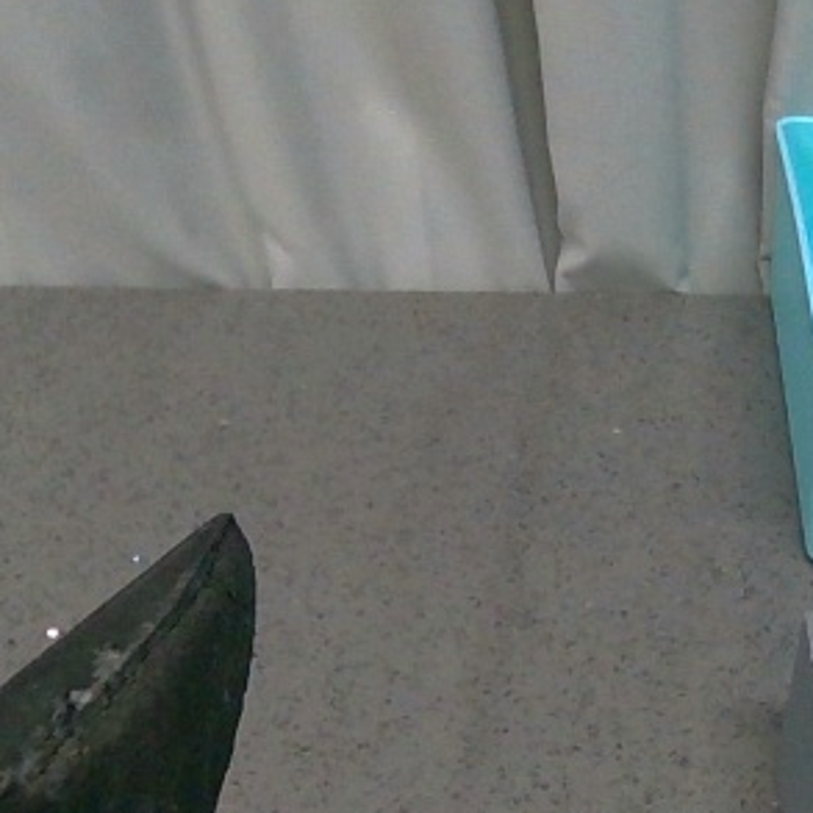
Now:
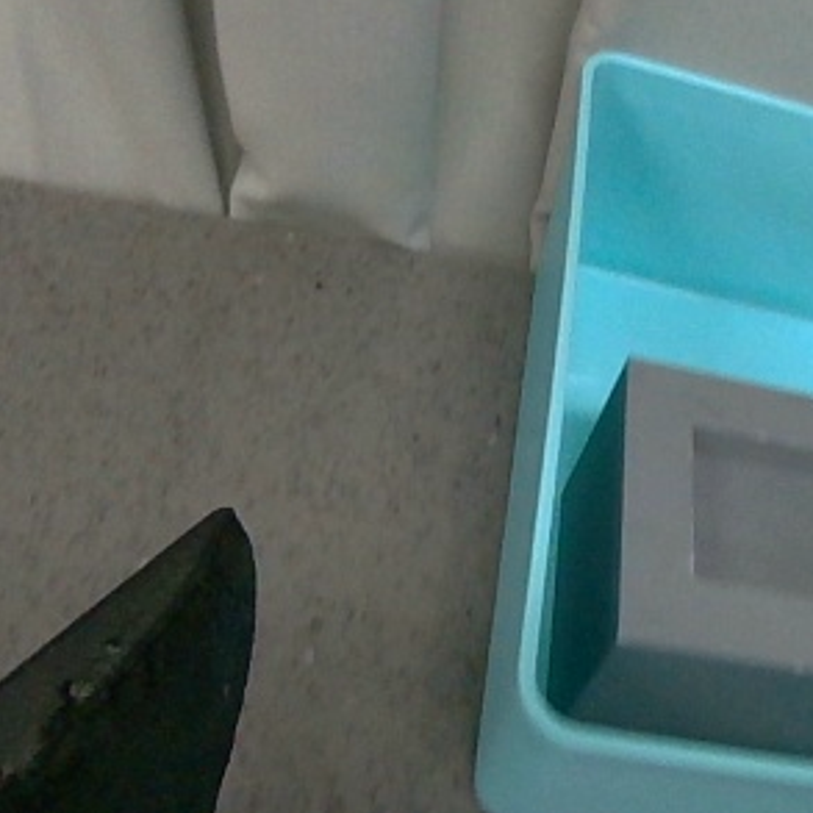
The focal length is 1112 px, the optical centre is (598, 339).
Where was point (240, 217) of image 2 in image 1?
[562, 291]
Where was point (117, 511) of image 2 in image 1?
[532, 446]
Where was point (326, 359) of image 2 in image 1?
[642, 358]
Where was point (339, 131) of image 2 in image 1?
[628, 202]
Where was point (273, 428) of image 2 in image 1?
[618, 397]
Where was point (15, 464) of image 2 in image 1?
[462, 430]
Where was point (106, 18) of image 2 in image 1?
[478, 158]
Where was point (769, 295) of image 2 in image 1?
out of view
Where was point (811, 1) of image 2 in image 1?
out of view
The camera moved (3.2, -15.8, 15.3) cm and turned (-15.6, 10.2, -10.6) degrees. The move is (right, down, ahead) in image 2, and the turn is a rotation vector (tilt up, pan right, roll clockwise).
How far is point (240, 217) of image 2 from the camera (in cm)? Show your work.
In image 1: (562, 291)
Lens distortion: small
With the camera's turn undone = (562, 291) rotated by (15.6, -10.2, 10.6) degrees = (393, -53)
Shift in y = -53 - 217 = -270 px
Pixels from centre = -53 - 339 = -392 px
Depth = (focal length * move down - pixels from centre * move ahead) / shift = (1112 * (-15.8) - (-392) * 15.3) / (-270) = (-17569.6 - (-5997.6)) / (-270) = -11572 / (-270) = 42.9 cm
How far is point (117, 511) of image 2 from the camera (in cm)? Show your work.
In image 1: (532, 446)
Lens distortion: small
With the camera's turn undone = (532, 446) rotated by (15.6, -10.2, 10.6) degrees = (336, 107)
Shift in y = 107 - 511 = -404 px
Pixels from centre = 107 - 339 = -232 px
Depth = (focal length * move down - pixels from centre * move ahead) / shift = (1112 * (-15.8) - (-232) * 15.3) / (-404) = (-17569.6 - (-3549.6)) / (-404) = -14020 / (-404) = 34.7 cm
